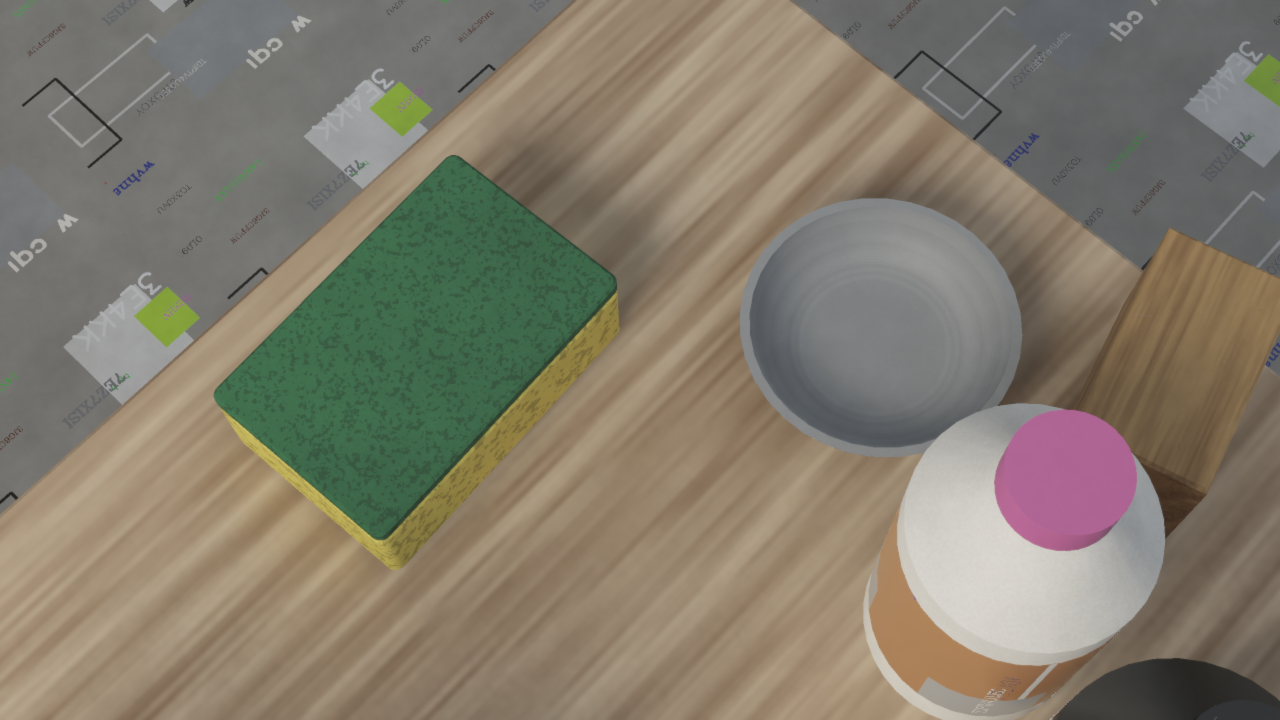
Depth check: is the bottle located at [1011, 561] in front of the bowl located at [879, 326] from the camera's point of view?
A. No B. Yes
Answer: B. Yes
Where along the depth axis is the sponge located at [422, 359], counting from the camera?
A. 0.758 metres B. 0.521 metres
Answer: B. 0.521 metres
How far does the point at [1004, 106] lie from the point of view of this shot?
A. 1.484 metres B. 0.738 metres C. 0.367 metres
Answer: A. 1.484 metres
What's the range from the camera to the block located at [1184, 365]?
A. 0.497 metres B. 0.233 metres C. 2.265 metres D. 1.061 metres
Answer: A. 0.497 metres
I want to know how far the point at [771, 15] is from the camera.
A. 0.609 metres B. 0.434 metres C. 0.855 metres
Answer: A. 0.609 metres
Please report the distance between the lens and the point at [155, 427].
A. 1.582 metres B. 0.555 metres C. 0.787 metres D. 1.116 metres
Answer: B. 0.555 metres
